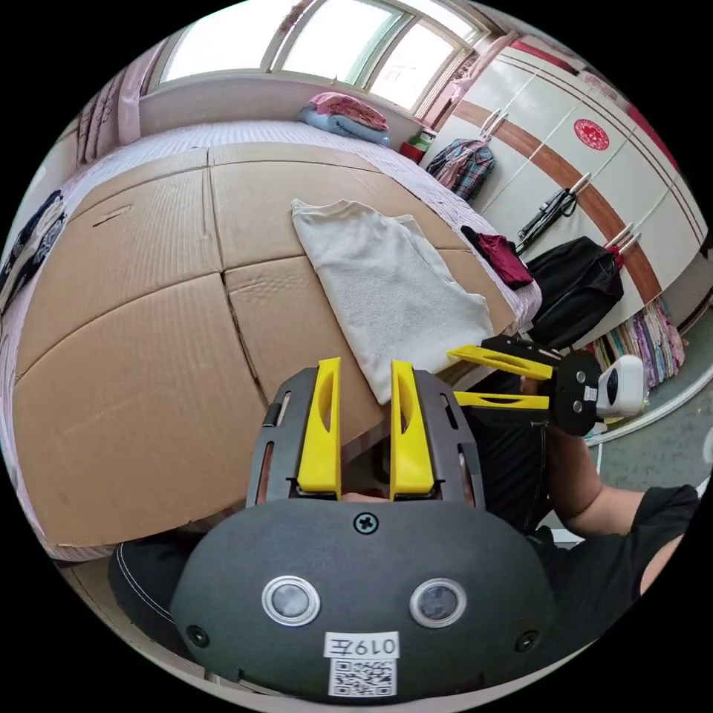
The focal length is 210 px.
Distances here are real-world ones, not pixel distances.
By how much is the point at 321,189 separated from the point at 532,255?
239.9cm

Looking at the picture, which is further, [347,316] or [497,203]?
[497,203]

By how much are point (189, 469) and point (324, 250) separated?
41.0 cm

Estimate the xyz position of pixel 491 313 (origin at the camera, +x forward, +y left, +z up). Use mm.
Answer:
(562, -399, 148)

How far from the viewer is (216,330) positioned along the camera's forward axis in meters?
0.252

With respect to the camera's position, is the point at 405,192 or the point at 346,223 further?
the point at 405,192

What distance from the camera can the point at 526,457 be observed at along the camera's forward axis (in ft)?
1.338

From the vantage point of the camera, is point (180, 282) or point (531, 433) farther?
point (531, 433)

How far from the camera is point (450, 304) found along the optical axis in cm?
42.4

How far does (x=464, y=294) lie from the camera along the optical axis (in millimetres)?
436

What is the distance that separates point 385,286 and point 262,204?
0.380 m

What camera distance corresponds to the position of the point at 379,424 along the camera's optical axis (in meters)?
0.297

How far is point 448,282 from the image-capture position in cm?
44.3

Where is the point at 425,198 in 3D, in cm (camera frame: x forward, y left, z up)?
(93.3, -35.8, 91.4)

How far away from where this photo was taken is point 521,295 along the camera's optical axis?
0.823 meters

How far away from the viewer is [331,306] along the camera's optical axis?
33.9cm

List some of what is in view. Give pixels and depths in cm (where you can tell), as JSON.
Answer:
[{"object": "wardrobe", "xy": [587, 157]}, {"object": "black jacket", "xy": [576, 287]}, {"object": "dark red garment", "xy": [500, 252], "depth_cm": 88.8}, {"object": "white t-shirt", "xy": [385, 279], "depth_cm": 38.7}, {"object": "cardboard sheets", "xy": [134, 319]}]

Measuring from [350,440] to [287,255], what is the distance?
34.1 cm
